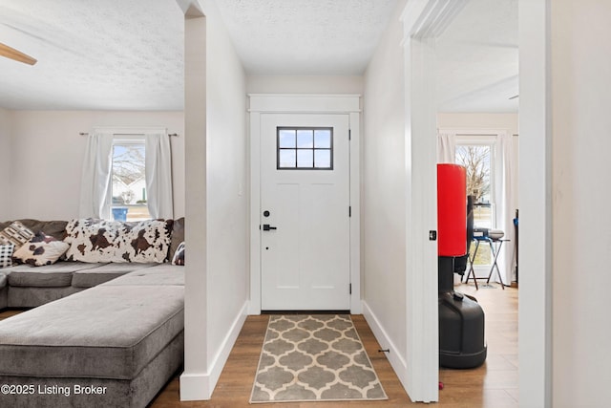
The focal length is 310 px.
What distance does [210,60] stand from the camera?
1929 mm

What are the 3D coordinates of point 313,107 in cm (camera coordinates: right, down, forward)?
(9, -103, 327)

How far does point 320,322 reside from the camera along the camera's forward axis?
2.98 meters

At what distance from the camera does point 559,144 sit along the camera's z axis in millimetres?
717

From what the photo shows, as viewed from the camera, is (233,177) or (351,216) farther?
(351,216)

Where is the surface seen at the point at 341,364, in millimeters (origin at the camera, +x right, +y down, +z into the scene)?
(255, 1141, 2172)

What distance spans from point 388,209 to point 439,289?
2.30ft

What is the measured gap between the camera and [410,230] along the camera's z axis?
1809mm

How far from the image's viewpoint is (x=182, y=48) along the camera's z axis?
2617mm

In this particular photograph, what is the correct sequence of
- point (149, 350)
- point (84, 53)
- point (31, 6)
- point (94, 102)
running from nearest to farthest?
1. point (149, 350)
2. point (31, 6)
3. point (84, 53)
4. point (94, 102)

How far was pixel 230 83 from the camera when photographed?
8.27 ft

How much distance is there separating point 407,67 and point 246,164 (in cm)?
193

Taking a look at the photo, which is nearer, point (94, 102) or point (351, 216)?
point (351, 216)

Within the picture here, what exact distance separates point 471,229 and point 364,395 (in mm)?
1420

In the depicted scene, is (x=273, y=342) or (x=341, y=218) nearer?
(x=273, y=342)

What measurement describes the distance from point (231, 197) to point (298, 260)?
44.2 inches

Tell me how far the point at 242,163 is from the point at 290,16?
54.0 inches

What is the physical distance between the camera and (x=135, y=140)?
430 cm

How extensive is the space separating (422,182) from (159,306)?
6.03 feet

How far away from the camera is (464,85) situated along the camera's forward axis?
3.46m

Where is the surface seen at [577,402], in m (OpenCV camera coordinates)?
(0.60, 0.44, 0.68)

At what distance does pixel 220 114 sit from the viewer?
218 centimetres

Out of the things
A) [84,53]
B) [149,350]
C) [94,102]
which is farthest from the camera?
[94,102]
